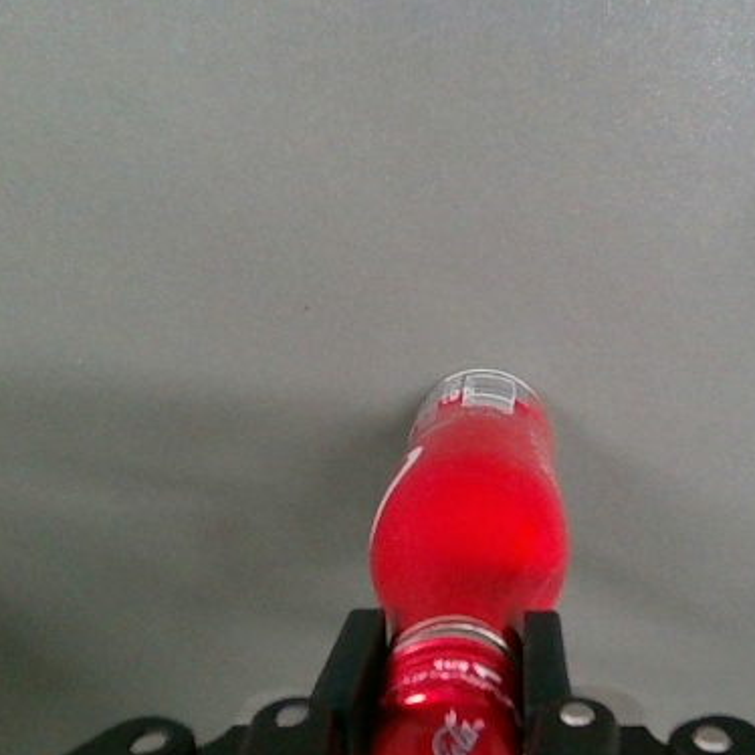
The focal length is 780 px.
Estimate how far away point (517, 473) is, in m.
0.20
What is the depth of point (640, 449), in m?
0.31
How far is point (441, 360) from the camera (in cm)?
30.0
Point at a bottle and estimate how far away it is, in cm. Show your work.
Location: (471, 529)
Edge pixels: (376, 593), (558, 593)
Size in pixels = 558 - 376 = 182 px
Actual size ~ 4.4 cm
Depth = focal length * actual size / size in pixels = 780 * 4.4 / 182 = 18.9 cm
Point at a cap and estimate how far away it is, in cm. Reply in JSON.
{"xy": [449, 735], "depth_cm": 13.1}
